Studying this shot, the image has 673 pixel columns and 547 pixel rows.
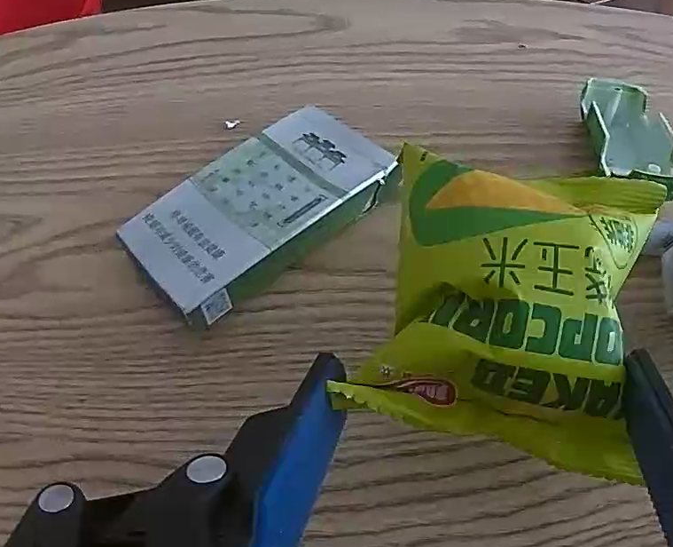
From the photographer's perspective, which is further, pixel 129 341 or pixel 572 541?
pixel 129 341

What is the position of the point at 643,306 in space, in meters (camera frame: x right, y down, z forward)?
(0.112, 0.014, 0.179)

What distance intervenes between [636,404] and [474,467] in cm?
7.1

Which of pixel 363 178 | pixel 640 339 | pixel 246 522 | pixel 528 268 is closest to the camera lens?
pixel 246 522

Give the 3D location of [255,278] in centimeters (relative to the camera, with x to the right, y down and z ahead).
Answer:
(-2.8, 0.2, 18.5)

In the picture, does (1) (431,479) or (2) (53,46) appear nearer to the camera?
(1) (431,479)

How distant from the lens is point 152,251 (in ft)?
0.619

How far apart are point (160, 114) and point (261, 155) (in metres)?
0.079

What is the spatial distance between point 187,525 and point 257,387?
10.2 cm

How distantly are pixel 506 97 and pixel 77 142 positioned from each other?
0.221m

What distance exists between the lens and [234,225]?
0.193m

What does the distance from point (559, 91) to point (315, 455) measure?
24.0 cm

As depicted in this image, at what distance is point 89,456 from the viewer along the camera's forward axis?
0.520 feet

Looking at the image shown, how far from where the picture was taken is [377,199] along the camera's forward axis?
0.691ft

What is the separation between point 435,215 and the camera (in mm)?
118

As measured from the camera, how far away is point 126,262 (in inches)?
8.02

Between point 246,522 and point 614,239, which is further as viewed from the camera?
point 614,239

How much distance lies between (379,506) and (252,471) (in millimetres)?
78

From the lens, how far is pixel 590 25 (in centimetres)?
30.6

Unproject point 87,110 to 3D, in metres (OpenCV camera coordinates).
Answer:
(-0.140, -0.082, 0.265)

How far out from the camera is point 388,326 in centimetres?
18.2

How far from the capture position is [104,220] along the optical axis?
0.218 m

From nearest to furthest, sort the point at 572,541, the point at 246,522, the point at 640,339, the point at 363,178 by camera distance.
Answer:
the point at 246,522, the point at 572,541, the point at 640,339, the point at 363,178
